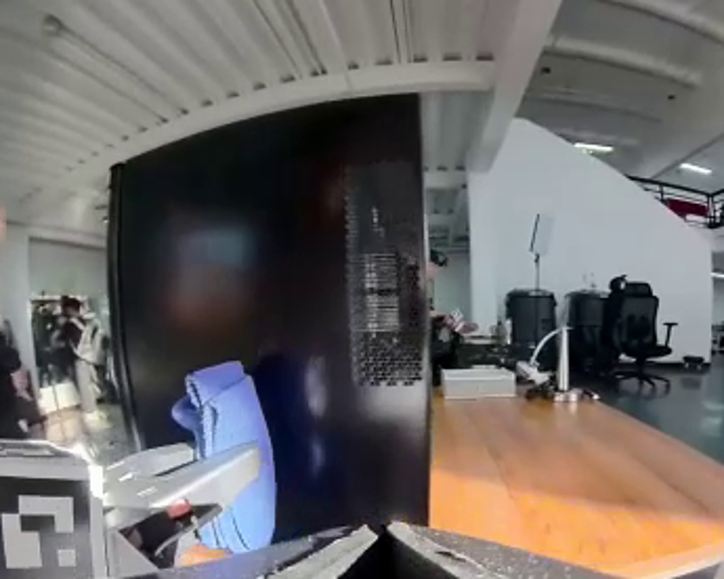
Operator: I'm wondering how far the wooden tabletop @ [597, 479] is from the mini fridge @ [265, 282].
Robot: 23.9 inches.
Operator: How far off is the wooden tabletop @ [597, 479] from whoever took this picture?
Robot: 15.8 inches.
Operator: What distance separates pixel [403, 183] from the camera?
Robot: 11.2 inches.
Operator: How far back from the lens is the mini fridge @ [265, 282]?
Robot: 11.8 inches.
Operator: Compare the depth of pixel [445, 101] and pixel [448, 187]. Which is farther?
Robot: Pixel [448, 187].
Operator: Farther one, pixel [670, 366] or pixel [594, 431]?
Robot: Pixel [670, 366].
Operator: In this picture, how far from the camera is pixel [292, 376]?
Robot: 11.3 inches.
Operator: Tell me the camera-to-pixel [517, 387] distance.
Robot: 42.5 inches.
